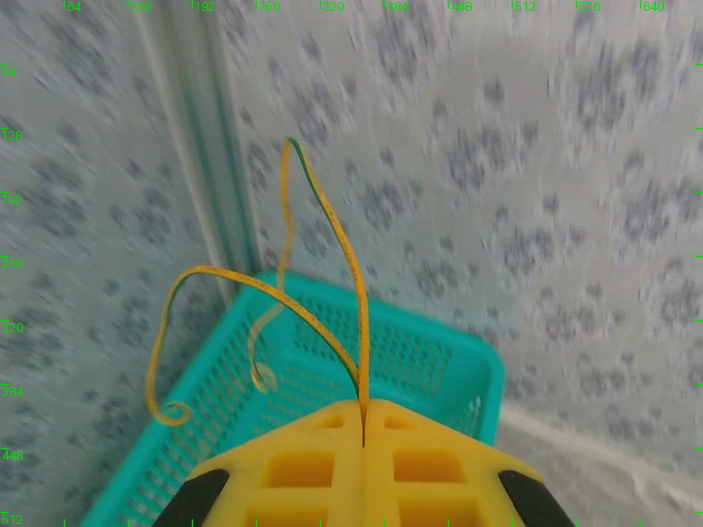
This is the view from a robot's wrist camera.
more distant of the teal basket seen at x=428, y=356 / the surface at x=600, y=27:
The teal basket seen at x=428, y=356.
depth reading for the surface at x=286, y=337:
0.484 metres.
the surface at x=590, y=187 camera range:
0.266 metres.
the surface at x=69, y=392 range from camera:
0.300 metres.
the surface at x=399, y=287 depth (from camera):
0.408 metres.
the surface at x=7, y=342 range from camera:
0.243 metres.
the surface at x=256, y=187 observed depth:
0.382 metres.
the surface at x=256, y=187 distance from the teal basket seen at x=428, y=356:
0.232 metres.
